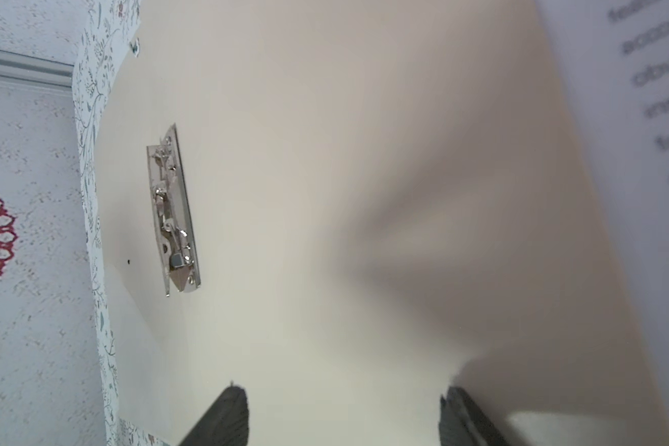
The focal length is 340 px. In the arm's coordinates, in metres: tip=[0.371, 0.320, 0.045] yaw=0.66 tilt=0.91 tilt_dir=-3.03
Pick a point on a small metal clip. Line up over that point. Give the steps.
Small metal clip: pixel (169, 198)
Spot straight below the gripper: (395, 376)
Gap right in the image ≈ -0.175 m
Gap up in the image ≈ 0.053 m
Image right, in the arm's axes = (cos(yaw), sin(yaw)) = (cos(0.66), sin(0.66)) = (0.790, 0.613)
Image up, in the arm's axes = (-sin(yaw), cos(yaw)) = (-0.613, 0.790)
Move = gap right * image right + gap up * image up = -0.175 * (0.790, 0.613) + 0.053 * (-0.613, 0.790) = (-0.171, -0.065) m
New position = tip + move = (0.371, 0.320) + (-0.171, -0.065) = (0.200, 0.255) m
Distance to move = sqrt((-0.171)^2 + (-0.065)^2) = 0.183 m
Lined up already (within 0.02 m)? 0.183 >= 0.02, so no
